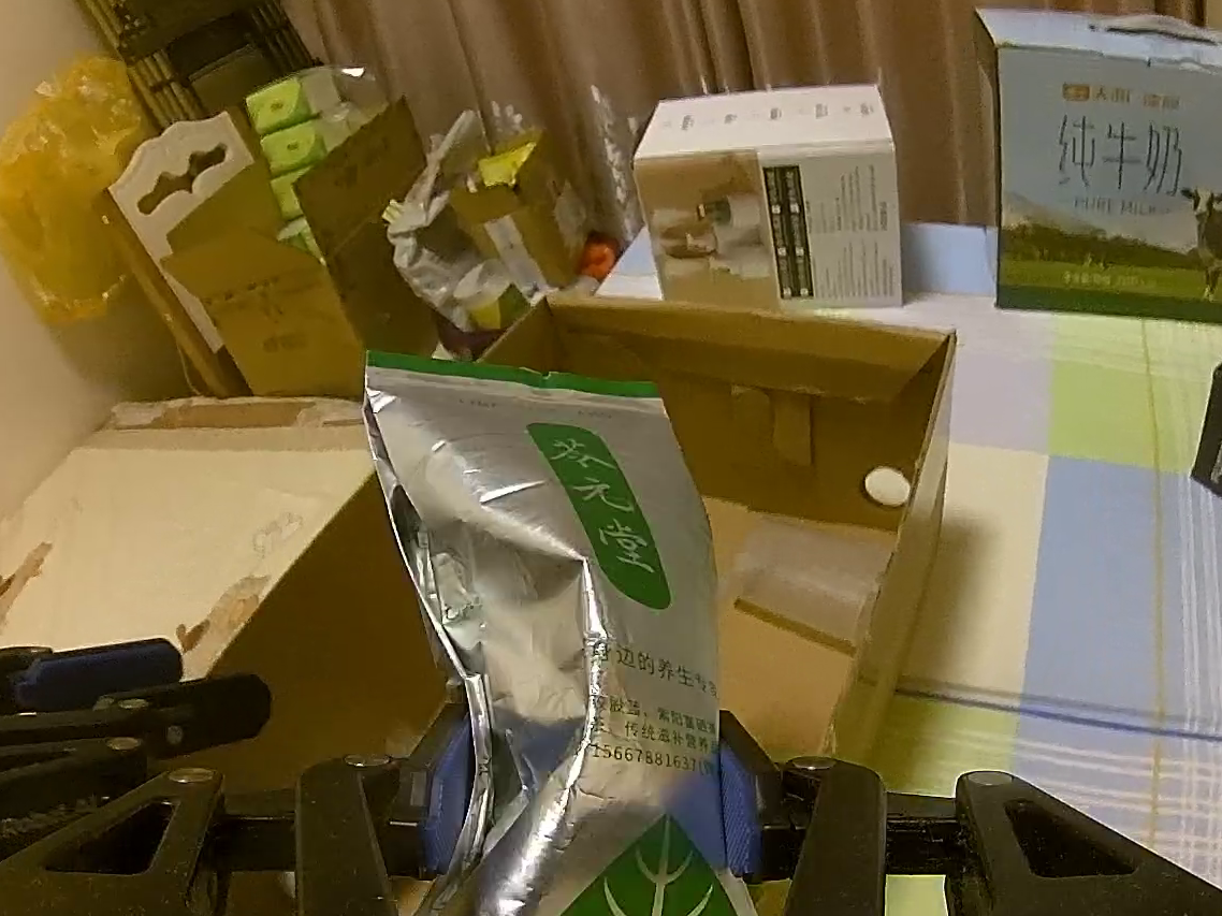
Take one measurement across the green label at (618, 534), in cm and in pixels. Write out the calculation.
Physical size ~ 3.4 cm
Edges: (560, 424), (659, 609)
Apparent size = sqrt((659 - 560)**2 + (609 - 424)**2) = 210 px
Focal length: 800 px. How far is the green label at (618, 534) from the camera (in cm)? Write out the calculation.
Distance = focal length * physical size / apparent size = 800 * 3.4 / 210 = 13.0 cm
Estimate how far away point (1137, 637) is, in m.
0.32
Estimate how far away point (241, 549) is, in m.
0.98
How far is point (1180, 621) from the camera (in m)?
0.31
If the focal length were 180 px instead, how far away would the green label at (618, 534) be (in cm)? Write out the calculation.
Distance = focal length * physical size / apparent size = 180 * 3.4 / 210 = 2.9 cm
